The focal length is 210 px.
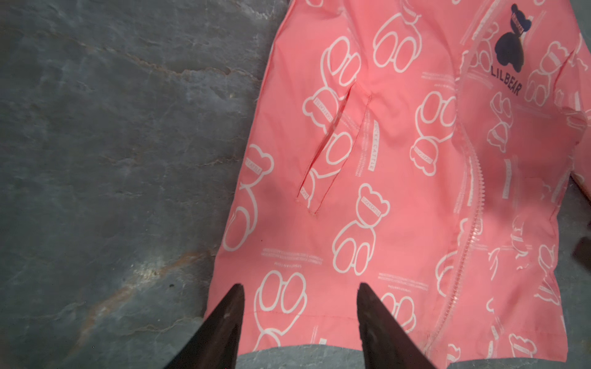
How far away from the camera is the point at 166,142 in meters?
0.132

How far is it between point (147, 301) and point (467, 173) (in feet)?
0.875

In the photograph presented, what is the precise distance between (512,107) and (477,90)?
0.058 m

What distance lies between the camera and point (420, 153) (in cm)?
18.3

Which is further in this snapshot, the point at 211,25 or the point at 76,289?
the point at 211,25

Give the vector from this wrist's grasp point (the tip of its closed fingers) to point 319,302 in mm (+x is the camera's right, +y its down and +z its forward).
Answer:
(17, 35, 59)

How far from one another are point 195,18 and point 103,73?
65 mm

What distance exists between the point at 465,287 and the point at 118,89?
30.9 centimetres

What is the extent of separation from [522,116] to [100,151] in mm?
397

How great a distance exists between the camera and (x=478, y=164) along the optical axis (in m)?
0.202

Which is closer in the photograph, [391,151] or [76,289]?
[76,289]

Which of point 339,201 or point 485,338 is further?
point 485,338

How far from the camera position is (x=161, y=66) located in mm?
132

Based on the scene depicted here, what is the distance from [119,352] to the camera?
0.396 ft

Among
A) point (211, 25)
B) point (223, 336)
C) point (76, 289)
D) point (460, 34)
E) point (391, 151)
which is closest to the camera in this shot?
point (223, 336)

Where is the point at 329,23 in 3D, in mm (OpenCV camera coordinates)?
(25, -111, 156)

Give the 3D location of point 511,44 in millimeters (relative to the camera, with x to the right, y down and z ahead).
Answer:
(242, -144, 233)

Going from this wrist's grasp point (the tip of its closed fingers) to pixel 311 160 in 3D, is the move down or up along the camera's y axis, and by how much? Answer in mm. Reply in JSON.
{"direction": "up", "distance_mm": 64}

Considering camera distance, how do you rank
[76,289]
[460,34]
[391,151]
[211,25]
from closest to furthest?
[76,289] < [211,25] < [391,151] < [460,34]

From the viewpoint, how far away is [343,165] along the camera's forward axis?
160mm

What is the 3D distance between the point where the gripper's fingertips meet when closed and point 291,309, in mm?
61

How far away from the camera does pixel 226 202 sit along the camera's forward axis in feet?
0.464

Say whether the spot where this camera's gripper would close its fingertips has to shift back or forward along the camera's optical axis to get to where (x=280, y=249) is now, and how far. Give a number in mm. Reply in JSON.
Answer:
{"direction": "forward", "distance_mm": 43}

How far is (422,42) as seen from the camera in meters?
0.192

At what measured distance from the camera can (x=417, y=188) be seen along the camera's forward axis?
0.183 metres

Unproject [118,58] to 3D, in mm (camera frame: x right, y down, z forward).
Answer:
(-109, -69, 125)
